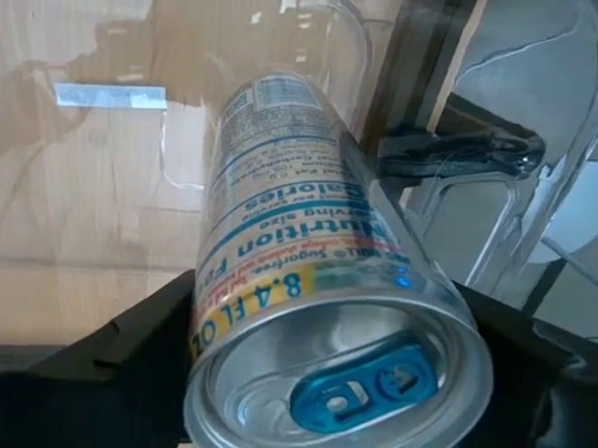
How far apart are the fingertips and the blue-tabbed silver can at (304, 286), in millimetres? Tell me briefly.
The distance from the fingertips to the blue-tabbed silver can at (304, 286) is 42 millimetres.
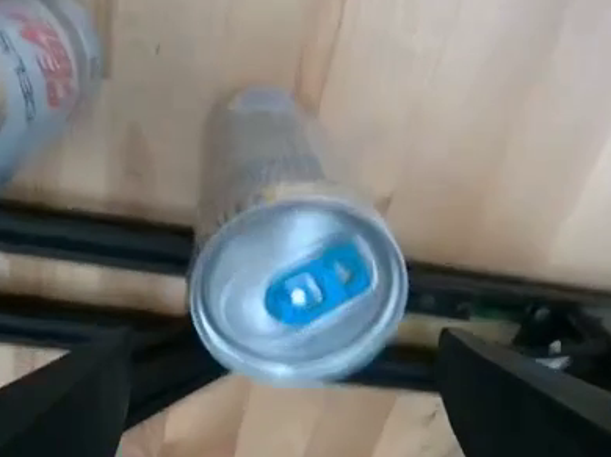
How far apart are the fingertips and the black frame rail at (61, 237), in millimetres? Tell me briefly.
The distance from the fingertips to the black frame rail at (61, 237) is 172 millimetres.
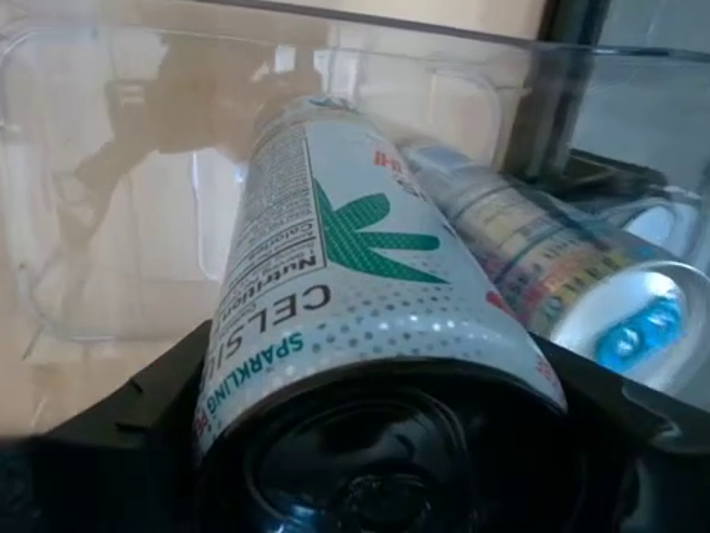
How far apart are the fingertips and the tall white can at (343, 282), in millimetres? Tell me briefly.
The distance from the fingertips to the tall white can at (343, 282) is 39 millimetres.
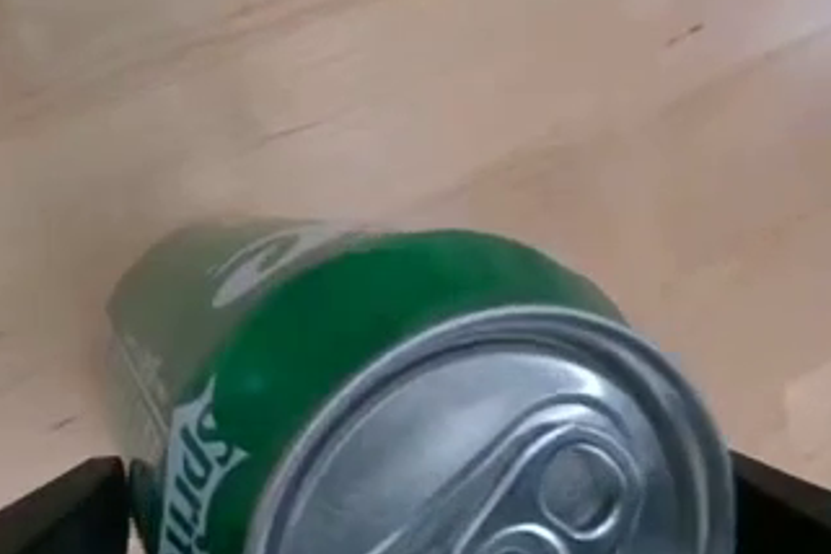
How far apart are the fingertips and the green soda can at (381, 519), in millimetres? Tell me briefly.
The distance from the fingertips to the green soda can at (381, 519) is 21 millimetres.
